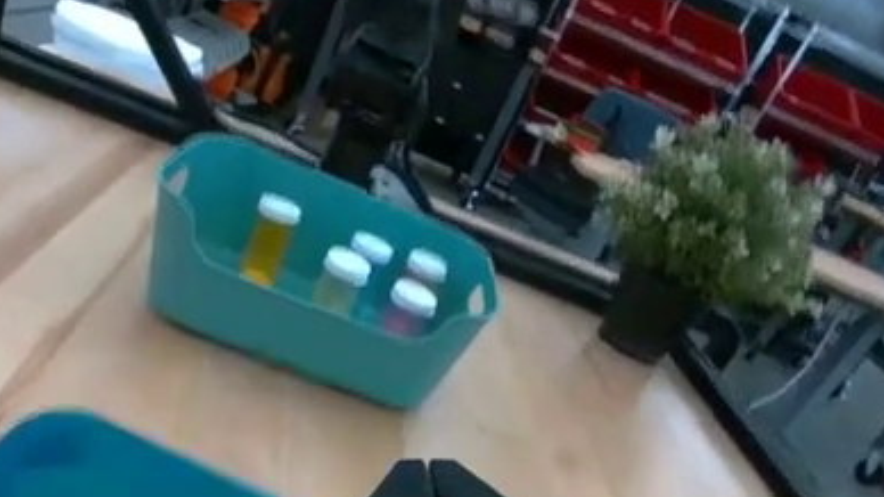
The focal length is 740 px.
Is the teal bin near (265, 320) more than 30 centimetres wide, edge to edge?
Answer:
No.
How far apart, point to point, are the teal bin near (265, 320) and the white cap near (345, 265)?
Answer:
Around 6 centimetres.
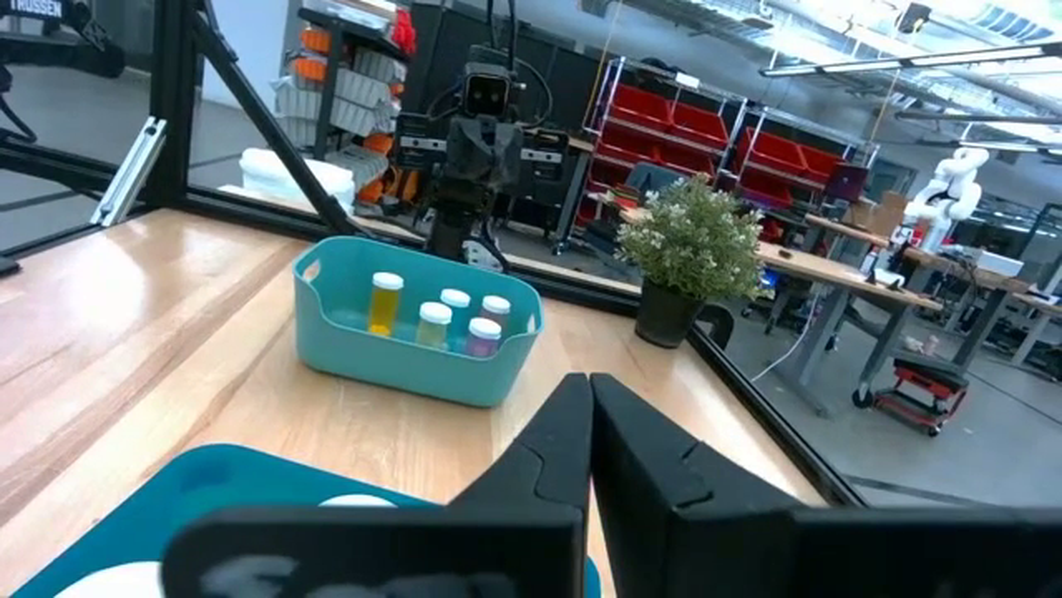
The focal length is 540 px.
How far apart, point to point, are the teal bin near (344, 351) and the white cap near (385, 281)?
Answer:
Around 9 centimetres.
